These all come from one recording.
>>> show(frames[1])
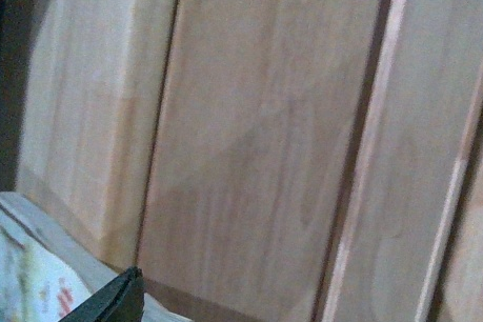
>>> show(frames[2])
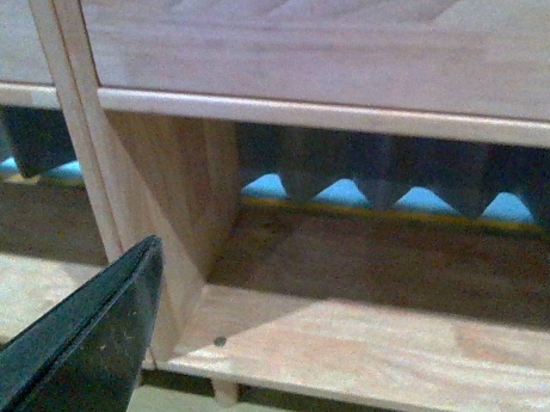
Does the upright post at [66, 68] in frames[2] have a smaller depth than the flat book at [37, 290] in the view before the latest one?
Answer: no
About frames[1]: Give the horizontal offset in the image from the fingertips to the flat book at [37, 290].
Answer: 11.7 cm to the left
